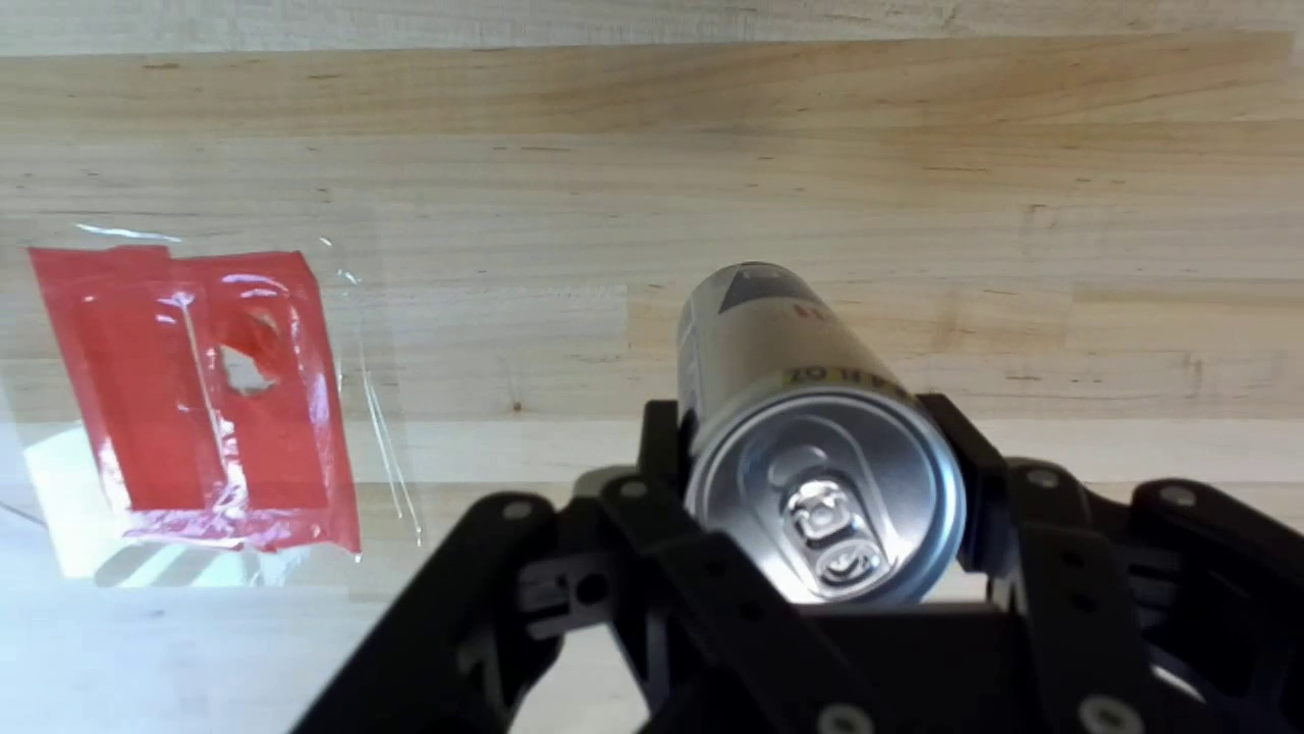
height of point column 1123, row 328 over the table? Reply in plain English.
Measured up from the table, point column 1123, row 328 is at 0.000 metres.
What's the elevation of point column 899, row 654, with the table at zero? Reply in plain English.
Relative to the table, the height of point column 899, row 654 is 0.258 metres.
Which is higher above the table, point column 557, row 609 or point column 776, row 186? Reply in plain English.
The one that's higher is point column 557, row 609.
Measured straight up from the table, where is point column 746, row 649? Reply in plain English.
Measured up from the table, point column 746, row 649 is at 0.266 metres.
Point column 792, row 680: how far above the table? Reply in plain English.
Point column 792, row 680 is 0.270 metres above the table.
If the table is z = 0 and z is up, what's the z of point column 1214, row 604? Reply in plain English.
Measured up from the table, point column 1214, row 604 is at 0.235 metres.
